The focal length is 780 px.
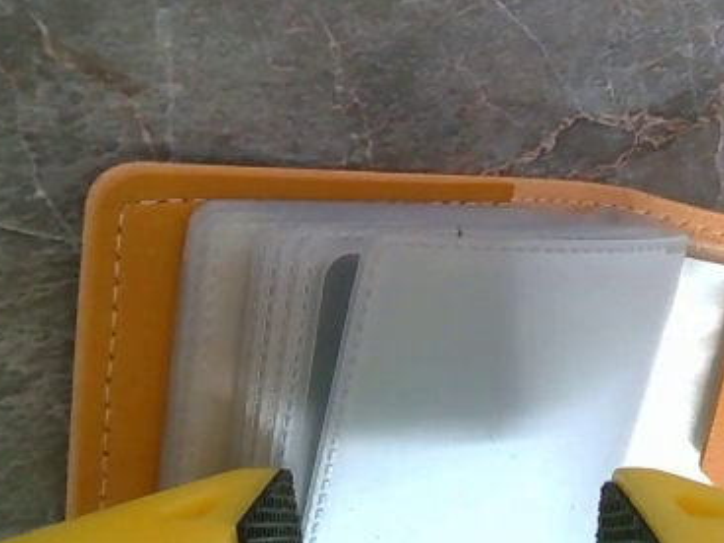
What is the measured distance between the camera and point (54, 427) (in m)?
0.097

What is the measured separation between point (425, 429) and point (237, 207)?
3.6 centimetres

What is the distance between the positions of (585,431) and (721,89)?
0.065 metres

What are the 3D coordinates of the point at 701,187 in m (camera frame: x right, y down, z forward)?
(0.061, -0.015, 0.133)

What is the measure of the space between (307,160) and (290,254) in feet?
0.055

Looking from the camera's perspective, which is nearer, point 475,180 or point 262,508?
point 262,508

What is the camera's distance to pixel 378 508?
10.0cm

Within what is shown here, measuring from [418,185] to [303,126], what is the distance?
1.9cm

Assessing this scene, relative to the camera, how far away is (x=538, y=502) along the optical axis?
0.366 ft

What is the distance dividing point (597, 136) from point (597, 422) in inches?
1.73

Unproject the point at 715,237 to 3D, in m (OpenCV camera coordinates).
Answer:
(0.056, -0.005, 0.118)

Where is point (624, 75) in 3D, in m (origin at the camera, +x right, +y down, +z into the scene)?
(0.042, -0.031, 0.118)

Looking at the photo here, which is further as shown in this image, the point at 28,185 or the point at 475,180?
the point at 475,180

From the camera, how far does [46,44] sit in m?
0.082

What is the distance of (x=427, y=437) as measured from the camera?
9.9 centimetres

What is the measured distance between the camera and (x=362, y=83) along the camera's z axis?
99 millimetres

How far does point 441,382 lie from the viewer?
0.317 feet

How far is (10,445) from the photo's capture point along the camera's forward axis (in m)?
0.095

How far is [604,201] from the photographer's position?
0.123 meters

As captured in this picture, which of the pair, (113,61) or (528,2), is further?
(528,2)
